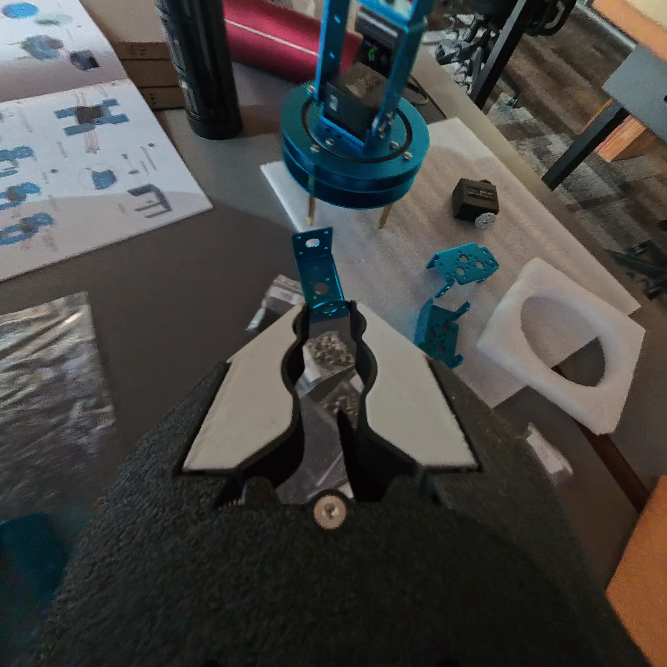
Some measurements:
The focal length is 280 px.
From the camera, how far is the spot at pixel 89,378?
Options: 1.254m | 0.677m | 0.366m | 0.197m
=> 0.197m
how far away is the spot at pixel 182,665 from the camera in this shot
Options: 0.066m | 0.036m | 0.020m
=> 0.036m
In this picture, how far from the camera is the spot at pixel 384,420?
Options: 0.122m | 0.073m
=> 0.073m
Give me the direct distance from the spot at pixel 384,420 to the spot at pixel 79,41.
Options: 1.052m | 0.517m
=> 0.517m
Work out how far the spot at pixel 44,471 is from the spot at pixel 54,243.
Options: 0.179m | 0.098m | 0.602m | 0.328m
=> 0.179m
